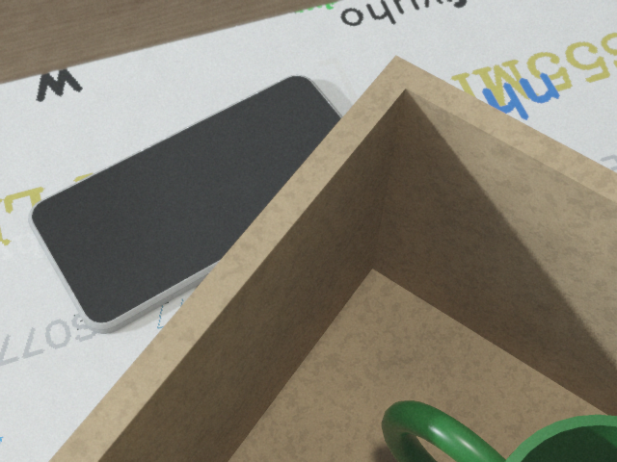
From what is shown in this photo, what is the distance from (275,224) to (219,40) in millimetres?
211

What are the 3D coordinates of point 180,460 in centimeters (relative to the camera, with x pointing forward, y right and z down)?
(24.4, -3.8, 6.8)

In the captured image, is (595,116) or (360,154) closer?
(360,154)

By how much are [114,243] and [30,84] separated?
0.10 m

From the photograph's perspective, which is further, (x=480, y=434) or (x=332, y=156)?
(x=480, y=434)

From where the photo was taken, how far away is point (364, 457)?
30.2 centimetres

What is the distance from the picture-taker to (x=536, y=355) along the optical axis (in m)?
0.31

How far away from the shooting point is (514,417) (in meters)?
0.31

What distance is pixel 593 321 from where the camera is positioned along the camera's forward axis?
26.9cm

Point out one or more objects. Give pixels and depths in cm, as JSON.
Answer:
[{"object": "phone", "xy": [177, 203], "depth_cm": 34.7}]

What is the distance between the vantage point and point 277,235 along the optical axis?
21.3 cm

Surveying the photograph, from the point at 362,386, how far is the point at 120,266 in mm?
108

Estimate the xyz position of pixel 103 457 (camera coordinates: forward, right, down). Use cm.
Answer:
(18.6, -4.6, 5.1)

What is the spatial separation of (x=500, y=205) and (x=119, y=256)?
16.0cm

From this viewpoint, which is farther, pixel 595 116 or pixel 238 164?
pixel 595 116

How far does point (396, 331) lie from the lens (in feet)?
1.07

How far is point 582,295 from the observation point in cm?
26.1

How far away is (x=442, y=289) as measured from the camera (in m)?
0.32
